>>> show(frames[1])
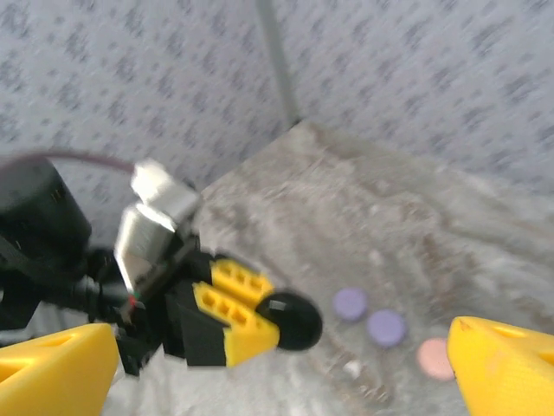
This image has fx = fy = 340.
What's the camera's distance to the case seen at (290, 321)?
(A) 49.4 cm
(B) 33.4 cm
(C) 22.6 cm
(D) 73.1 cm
C

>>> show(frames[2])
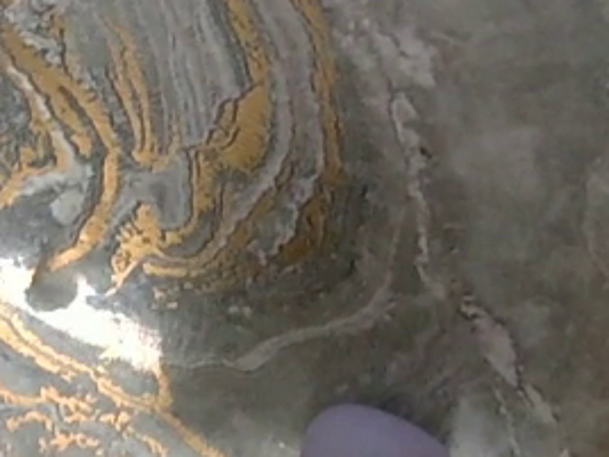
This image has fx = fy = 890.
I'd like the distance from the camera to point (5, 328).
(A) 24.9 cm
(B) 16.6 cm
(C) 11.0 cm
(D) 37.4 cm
C

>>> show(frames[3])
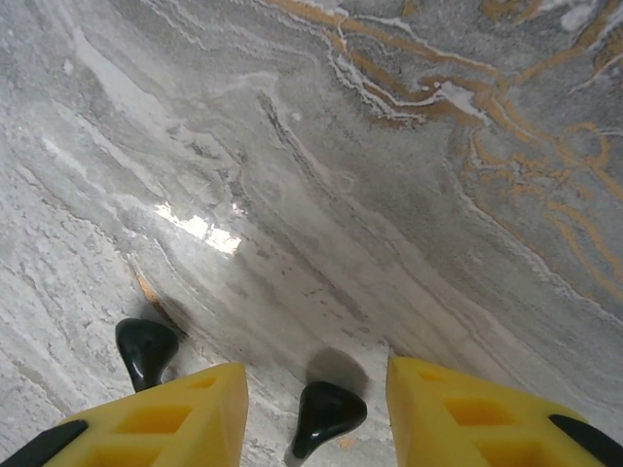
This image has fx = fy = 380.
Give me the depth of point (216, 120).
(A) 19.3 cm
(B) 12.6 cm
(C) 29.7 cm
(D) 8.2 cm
D

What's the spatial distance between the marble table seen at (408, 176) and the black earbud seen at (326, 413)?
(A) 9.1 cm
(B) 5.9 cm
B

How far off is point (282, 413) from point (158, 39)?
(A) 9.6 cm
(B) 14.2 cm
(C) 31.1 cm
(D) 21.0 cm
A

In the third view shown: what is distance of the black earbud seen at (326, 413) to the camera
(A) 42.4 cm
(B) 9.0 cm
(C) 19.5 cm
B

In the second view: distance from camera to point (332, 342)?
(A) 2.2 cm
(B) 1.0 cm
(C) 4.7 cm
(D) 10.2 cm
D

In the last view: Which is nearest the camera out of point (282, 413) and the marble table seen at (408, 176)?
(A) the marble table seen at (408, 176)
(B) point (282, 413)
A

